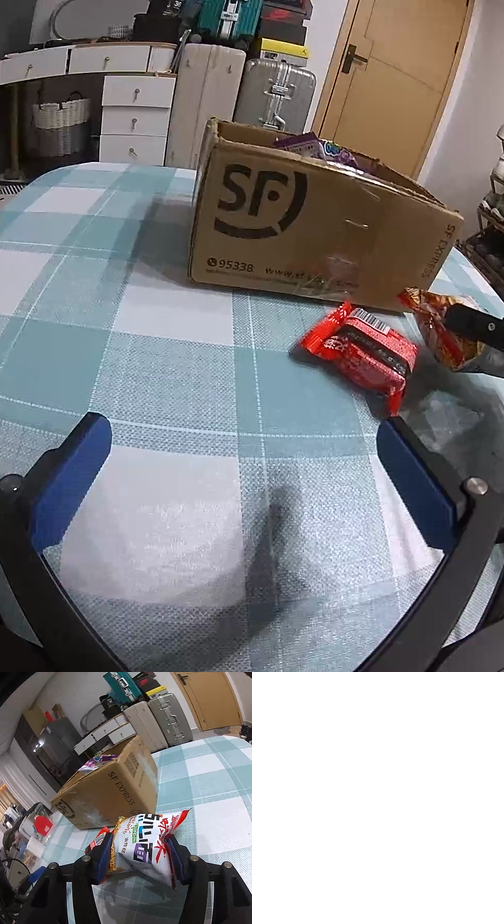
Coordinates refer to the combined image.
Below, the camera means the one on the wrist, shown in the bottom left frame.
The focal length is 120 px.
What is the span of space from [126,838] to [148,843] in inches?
0.88

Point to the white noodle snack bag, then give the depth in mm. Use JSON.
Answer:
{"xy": [146, 846], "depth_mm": 92}

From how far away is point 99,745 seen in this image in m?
2.095

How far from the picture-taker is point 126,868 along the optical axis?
0.104 meters

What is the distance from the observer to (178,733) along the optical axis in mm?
1496

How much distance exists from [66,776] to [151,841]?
2884 mm

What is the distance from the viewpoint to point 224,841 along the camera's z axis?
0.102m

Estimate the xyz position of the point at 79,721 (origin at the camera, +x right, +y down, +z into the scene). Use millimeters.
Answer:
(-1029, -1645, 2032)

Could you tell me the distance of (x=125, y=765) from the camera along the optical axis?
15.0 cm

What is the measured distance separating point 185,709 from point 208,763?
2241mm

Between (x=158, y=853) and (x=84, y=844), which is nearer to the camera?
(x=158, y=853)

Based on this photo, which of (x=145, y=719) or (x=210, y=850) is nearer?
(x=210, y=850)

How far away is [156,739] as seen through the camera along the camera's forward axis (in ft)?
5.523

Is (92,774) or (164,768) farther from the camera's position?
(164,768)

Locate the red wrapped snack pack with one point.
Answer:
(97, 840)

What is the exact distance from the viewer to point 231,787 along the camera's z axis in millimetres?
143

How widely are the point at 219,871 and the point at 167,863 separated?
4.4cm

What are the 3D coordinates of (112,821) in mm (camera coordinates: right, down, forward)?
(-27, 44, 221)

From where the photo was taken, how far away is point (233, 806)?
0.399 ft
